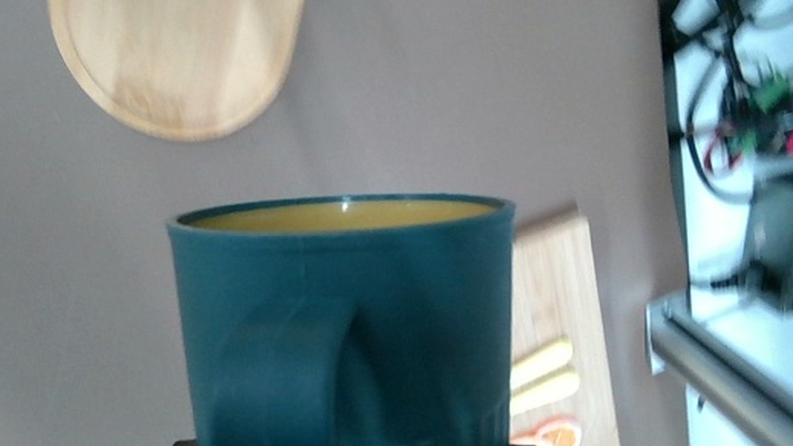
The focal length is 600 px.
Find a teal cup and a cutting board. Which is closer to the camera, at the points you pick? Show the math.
Teal cup: pixel (346, 322), depth ≈ 10.3 cm
Cutting board: pixel (172, 32), depth ≈ 35.1 cm
Depths: 10.3 < 35.1
Closer to the camera: teal cup
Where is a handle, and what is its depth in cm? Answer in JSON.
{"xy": [274, 391], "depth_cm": 9.8}
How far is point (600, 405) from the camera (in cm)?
56.2
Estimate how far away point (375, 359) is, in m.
0.107
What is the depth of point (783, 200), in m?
0.500
